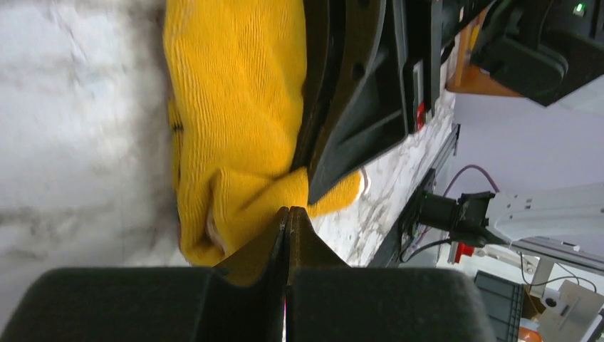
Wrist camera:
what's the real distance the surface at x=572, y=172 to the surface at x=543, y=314 51.2 centimetres
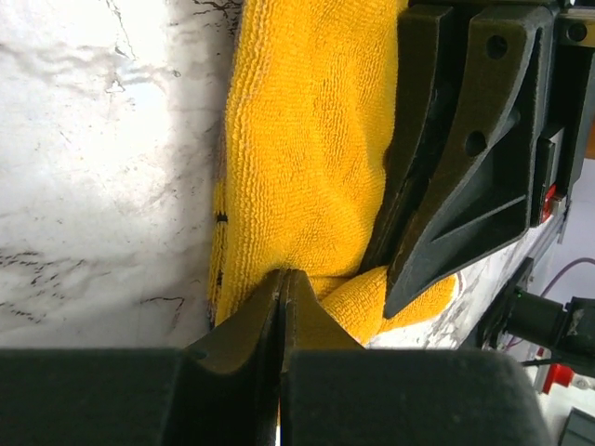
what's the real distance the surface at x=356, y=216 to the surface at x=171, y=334 8.1 centimetres
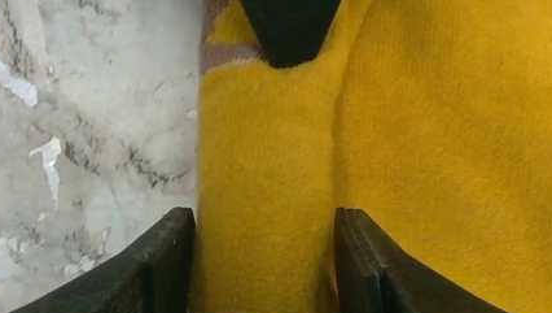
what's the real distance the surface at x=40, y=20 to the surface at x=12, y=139 3.7 centimetres
